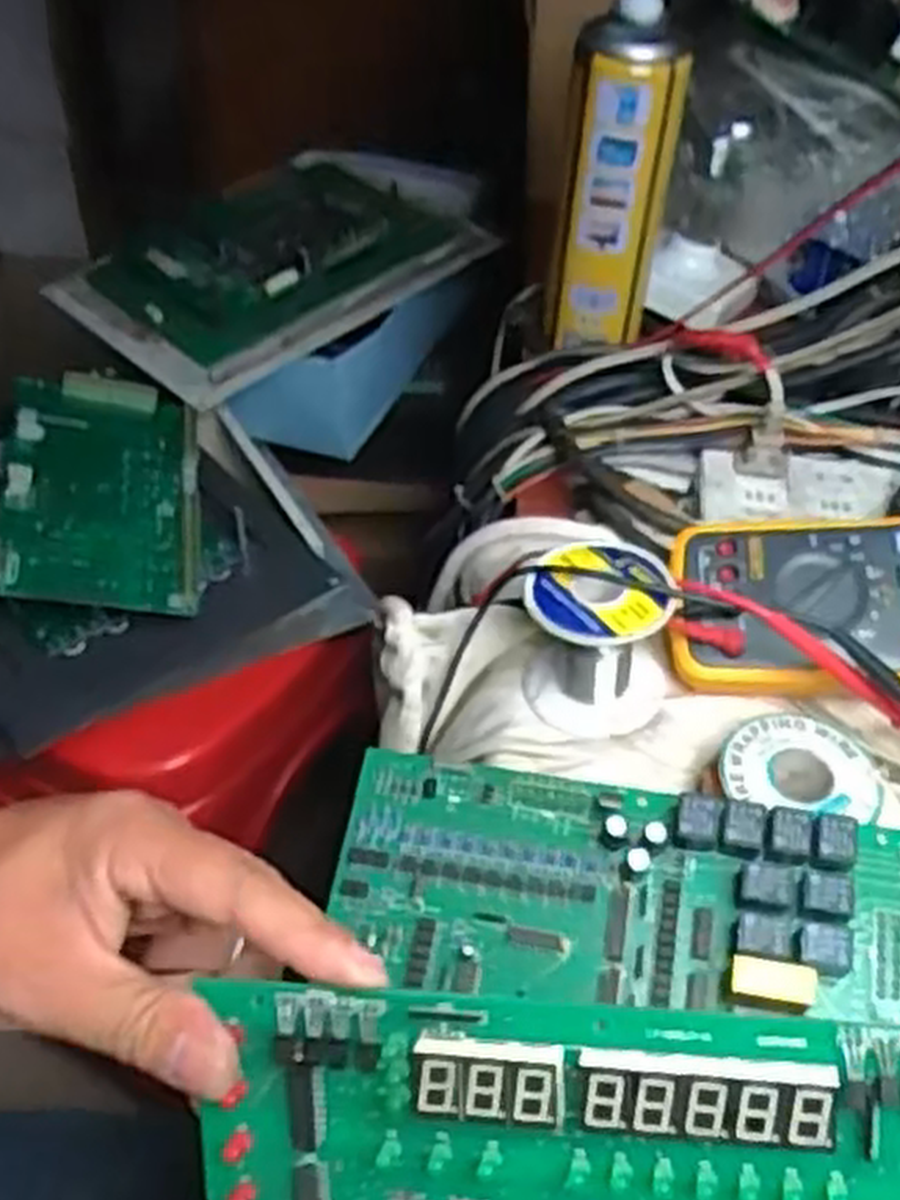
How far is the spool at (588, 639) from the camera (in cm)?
52.3
